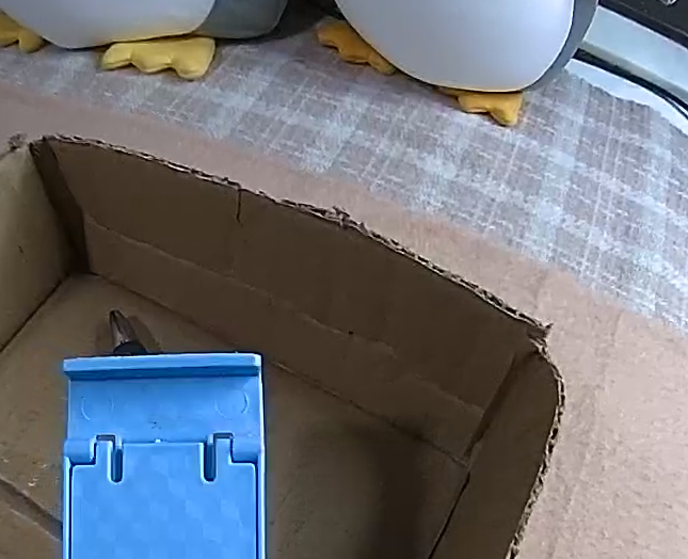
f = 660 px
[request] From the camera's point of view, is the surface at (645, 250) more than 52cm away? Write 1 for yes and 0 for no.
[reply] 0
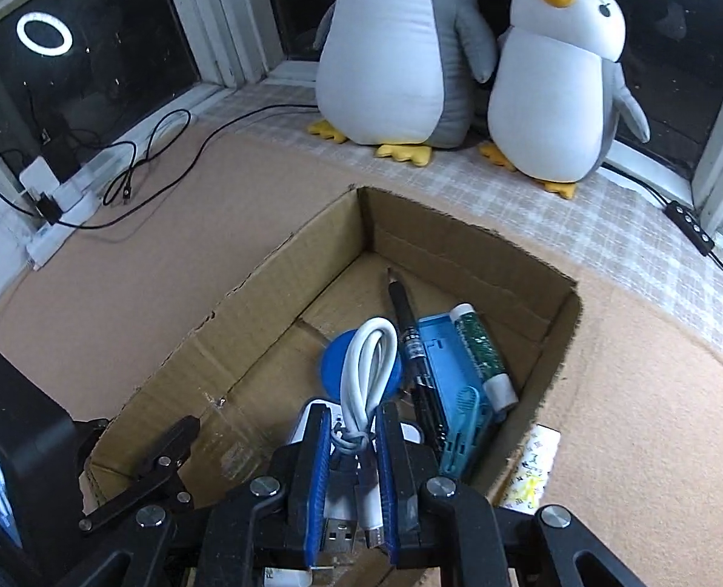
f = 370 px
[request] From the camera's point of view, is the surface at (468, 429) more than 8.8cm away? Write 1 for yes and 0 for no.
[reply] 1
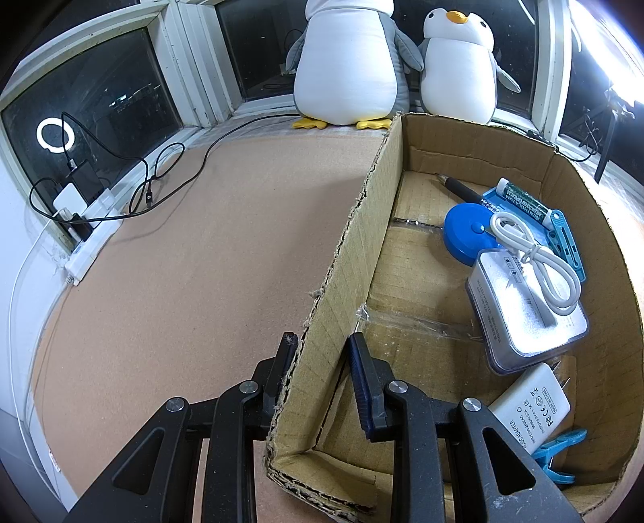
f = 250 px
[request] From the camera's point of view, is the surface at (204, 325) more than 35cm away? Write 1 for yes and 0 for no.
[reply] 0
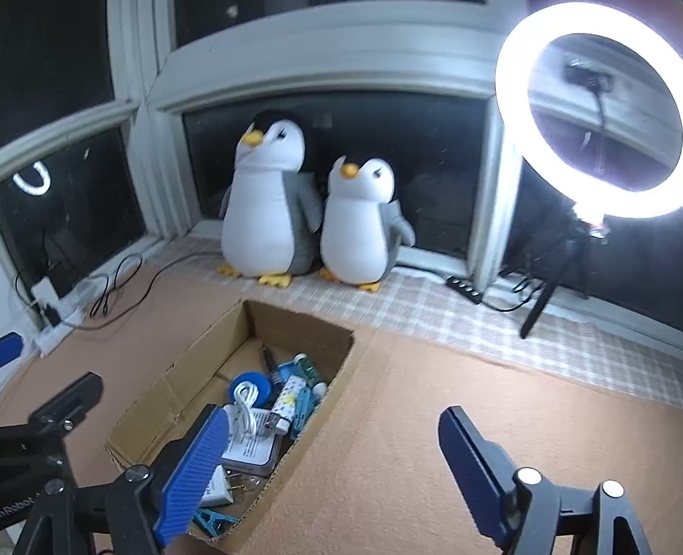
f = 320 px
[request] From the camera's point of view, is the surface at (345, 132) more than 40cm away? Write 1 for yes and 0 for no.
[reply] 1
